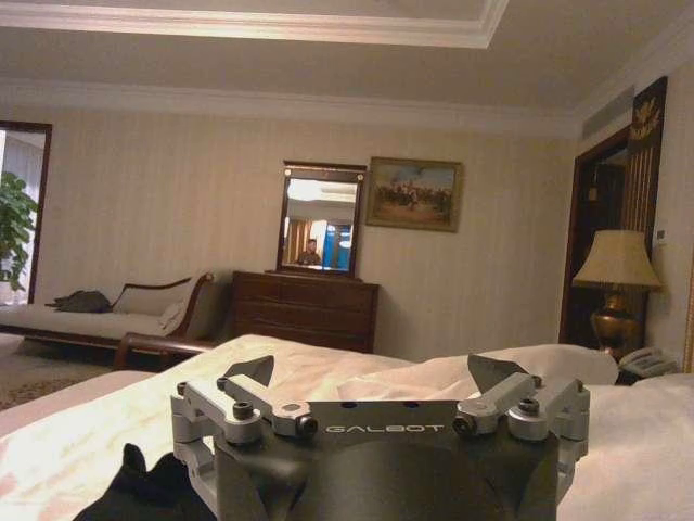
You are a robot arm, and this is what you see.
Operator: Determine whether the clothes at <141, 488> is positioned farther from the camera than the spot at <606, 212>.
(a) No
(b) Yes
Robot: a
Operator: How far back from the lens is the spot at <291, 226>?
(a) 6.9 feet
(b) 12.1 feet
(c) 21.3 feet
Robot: b
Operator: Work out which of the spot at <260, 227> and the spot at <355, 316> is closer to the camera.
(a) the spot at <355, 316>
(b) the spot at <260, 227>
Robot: a
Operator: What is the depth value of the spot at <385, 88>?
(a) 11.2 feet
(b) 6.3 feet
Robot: a
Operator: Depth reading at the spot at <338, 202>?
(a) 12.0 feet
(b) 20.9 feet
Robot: a
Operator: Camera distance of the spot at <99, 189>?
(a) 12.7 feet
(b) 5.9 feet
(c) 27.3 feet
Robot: a
